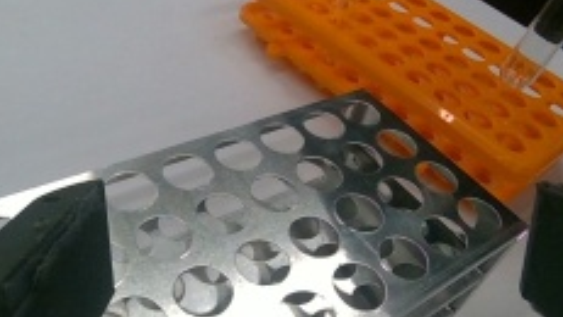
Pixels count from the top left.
**Question:** How far does pixel x=415, y=113 lie from the point of view of this shot? Give it in cm. Answer in JSON.
**Answer:** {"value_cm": 32.3}

**Question:** hey which is further back, pixel x=171, y=232 or pixel x=549, y=201
Answer in JSON.
**Answer:** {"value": "pixel x=171, y=232"}

**Question:** Estimate the camera's range to pixel x=20, y=235. Give it in cm. Answer in JSON.
**Answer:** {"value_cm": 7.3}

**Question:** Who is nearer to the camera, pixel x=386, y=18 or pixel x=54, y=154? Answer in JSON.
**Answer:** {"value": "pixel x=54, y=154"}

**Question:** Taking depth into account, what's the distance between pixel x=266, y=74 and pixel x=20, y=235? Give it in cm. Answer in JSON.
**Answer:** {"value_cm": 32.4}

**Question:** Check whether the distance from the camera to pixel x=266, y=74 is below 60 centimetres. Answer in JSON.
**Answer:** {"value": true}

